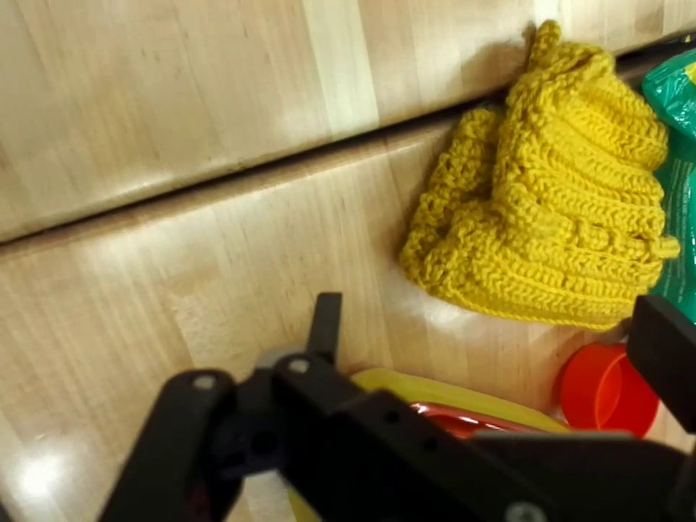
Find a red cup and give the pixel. (600, 391)
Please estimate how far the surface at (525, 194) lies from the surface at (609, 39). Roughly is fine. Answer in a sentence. It comes to 14 centimetres.
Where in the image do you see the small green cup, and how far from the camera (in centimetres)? I can't see the small green cup here.
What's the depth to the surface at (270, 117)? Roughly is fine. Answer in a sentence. The camera is 25 centimetres from the surface at (270, 117).
